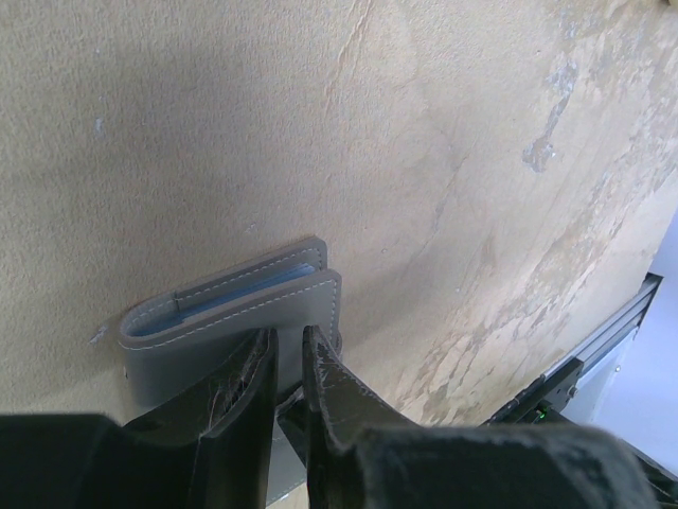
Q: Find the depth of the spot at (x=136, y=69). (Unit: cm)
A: It's roughly 10.5 cm from the lens.
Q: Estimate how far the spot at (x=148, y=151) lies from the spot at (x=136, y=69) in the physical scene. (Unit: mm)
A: Just about 20 mm.
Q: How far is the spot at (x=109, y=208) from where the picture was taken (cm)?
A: Approximately 11.4 cm.
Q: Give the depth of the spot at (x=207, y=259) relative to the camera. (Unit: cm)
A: That's 14.0 cm.
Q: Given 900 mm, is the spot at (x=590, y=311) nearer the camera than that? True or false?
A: true
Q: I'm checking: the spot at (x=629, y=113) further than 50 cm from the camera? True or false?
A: false
